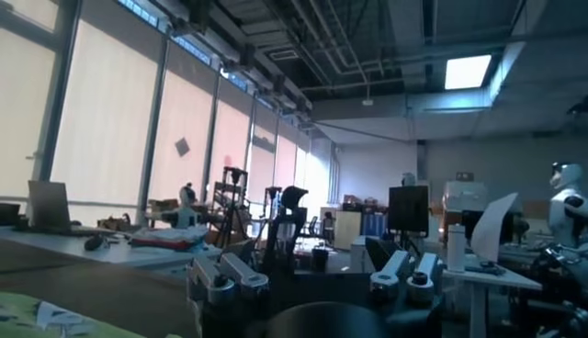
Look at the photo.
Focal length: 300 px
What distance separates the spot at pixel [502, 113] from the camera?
approx. 6067 mm
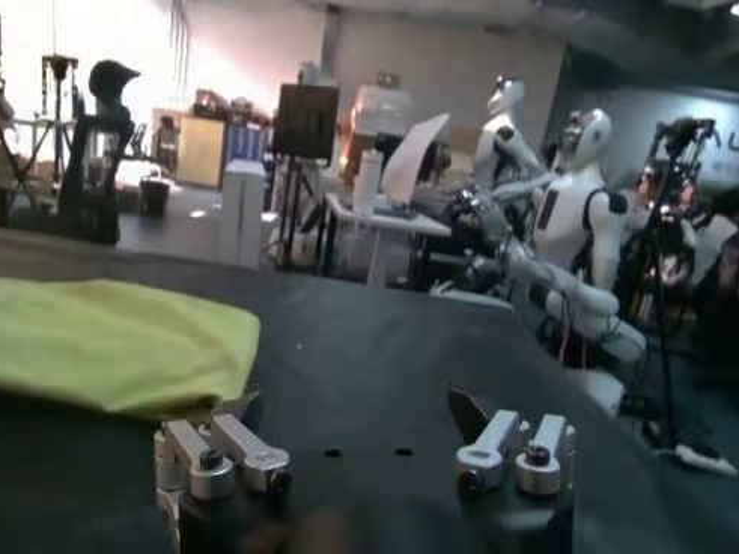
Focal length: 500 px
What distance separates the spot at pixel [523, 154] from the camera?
approx. 2780 mm
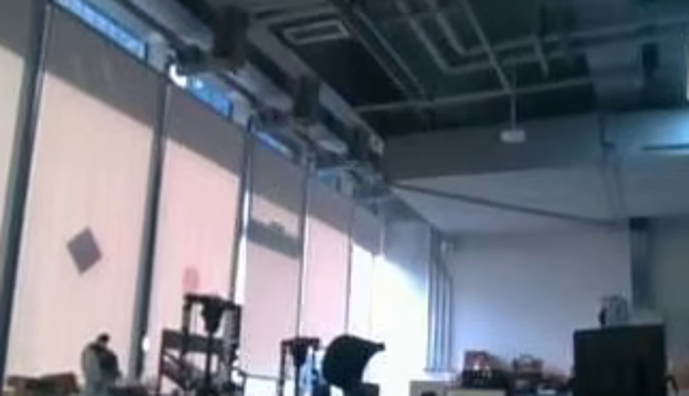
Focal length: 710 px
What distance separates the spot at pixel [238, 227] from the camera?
approx. 6807 mm
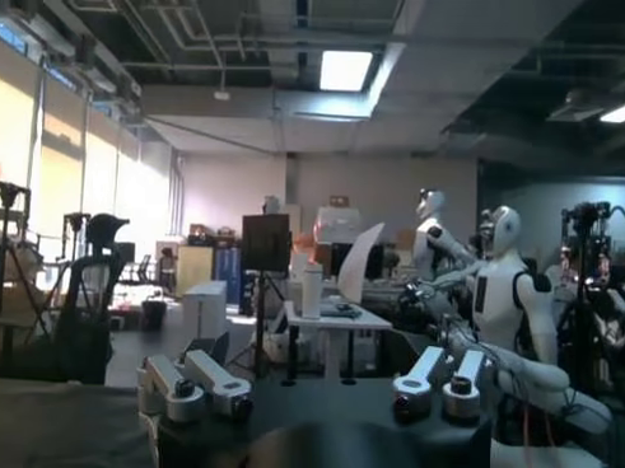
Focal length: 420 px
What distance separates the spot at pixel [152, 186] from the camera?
approx. 7880 mm
